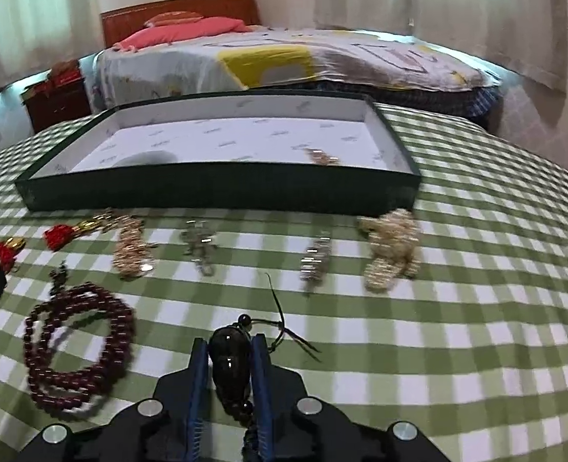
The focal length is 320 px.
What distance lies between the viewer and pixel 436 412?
0.10 metres

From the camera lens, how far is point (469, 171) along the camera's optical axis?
28.5 cm

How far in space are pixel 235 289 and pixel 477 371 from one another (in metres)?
0.13

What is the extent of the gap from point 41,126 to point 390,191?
232.0 centimetres

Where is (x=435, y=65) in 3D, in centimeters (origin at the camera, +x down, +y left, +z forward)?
(-66.4, -62.7, 101.8)

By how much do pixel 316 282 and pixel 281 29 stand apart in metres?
2.75

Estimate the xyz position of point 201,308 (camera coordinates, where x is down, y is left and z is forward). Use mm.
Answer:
(38, 40, 147)

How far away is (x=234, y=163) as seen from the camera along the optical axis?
19.0cm

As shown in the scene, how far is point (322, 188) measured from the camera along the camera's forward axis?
7.81 inches

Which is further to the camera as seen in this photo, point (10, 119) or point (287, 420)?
point (10, 119)

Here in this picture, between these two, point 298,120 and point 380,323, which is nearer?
point 380,323

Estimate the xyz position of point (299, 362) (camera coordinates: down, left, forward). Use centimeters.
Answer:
(5.5, -0.8, 12.5)

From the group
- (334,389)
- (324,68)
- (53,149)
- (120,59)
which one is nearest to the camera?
(334,389)

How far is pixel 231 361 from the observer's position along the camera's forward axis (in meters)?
0.10

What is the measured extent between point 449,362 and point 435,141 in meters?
0.30

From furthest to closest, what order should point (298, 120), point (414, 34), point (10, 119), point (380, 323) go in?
point (10, 119) > point (414, 34) > point (298, 120) > point (380, 323)

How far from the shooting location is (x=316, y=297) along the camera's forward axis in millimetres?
155

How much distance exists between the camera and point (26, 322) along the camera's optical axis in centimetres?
11.5

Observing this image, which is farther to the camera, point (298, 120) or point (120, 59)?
point (120, 59)

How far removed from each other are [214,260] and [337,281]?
6.9cm

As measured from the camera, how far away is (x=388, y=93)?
0.81 m

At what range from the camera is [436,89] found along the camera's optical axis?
92.6 cm

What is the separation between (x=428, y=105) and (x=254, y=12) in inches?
92.12
